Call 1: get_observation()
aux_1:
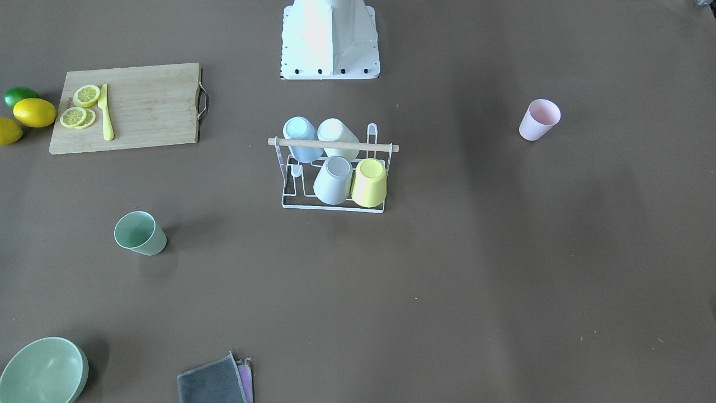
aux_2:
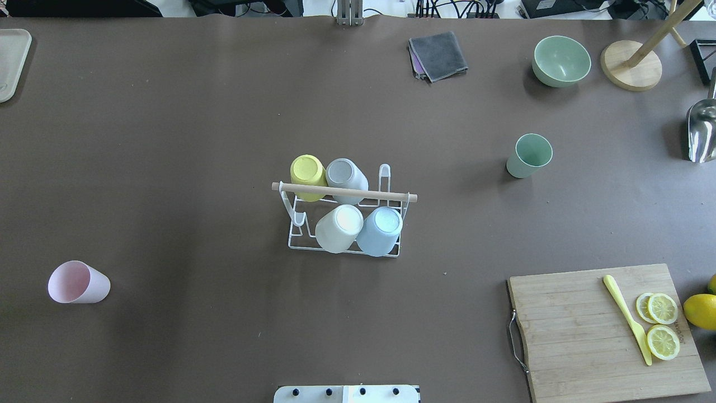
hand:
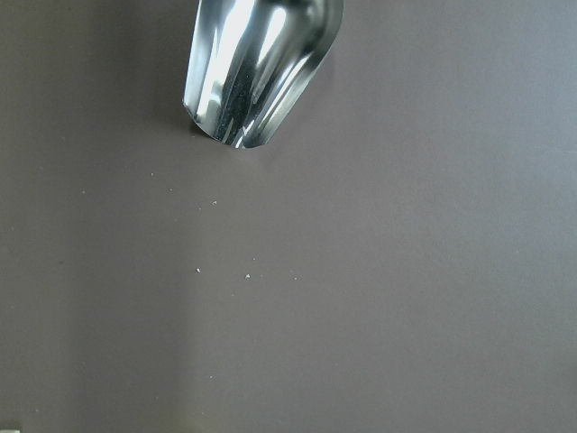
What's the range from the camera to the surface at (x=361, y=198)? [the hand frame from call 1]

roughly 33.6 cm

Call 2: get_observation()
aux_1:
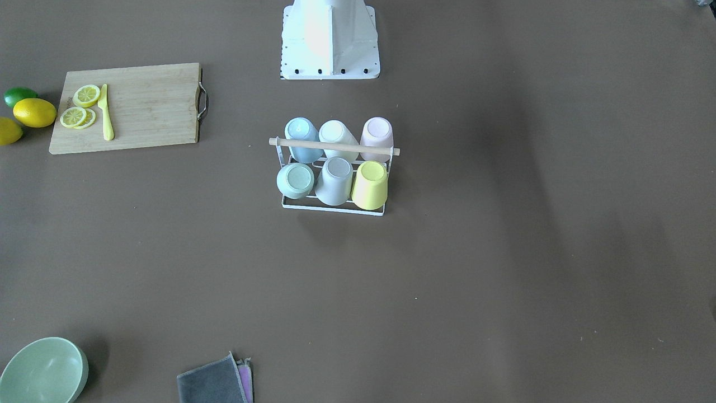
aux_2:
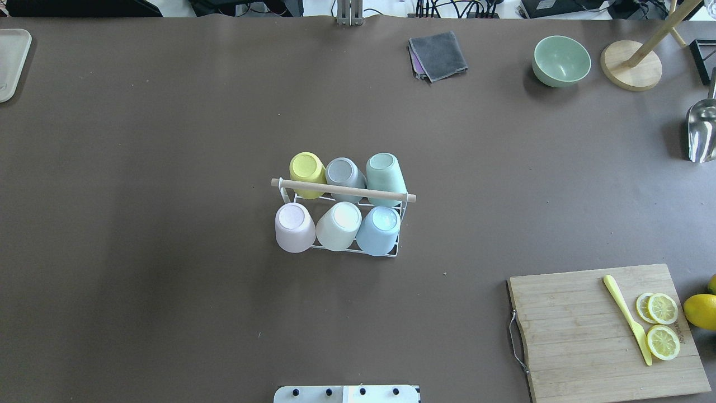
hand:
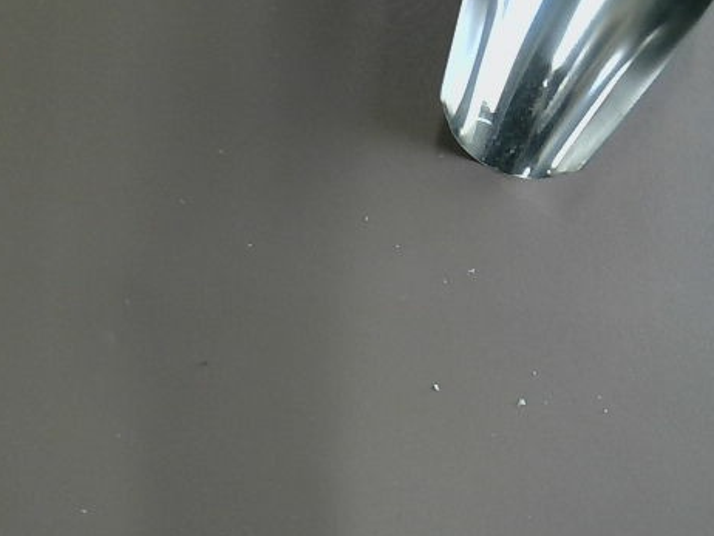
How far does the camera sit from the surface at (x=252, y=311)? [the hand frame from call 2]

roughly 32.8 cm

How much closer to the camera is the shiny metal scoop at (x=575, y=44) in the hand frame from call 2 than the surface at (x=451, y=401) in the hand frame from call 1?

4.9 cm

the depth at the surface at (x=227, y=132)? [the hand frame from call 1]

roughly 32.0 cm

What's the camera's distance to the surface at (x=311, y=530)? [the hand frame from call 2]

roughly 32.6 cm

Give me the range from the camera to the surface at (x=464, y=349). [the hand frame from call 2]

roughly 32.0 cm

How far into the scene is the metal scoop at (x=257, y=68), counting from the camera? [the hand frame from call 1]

roughly 31.4 cm

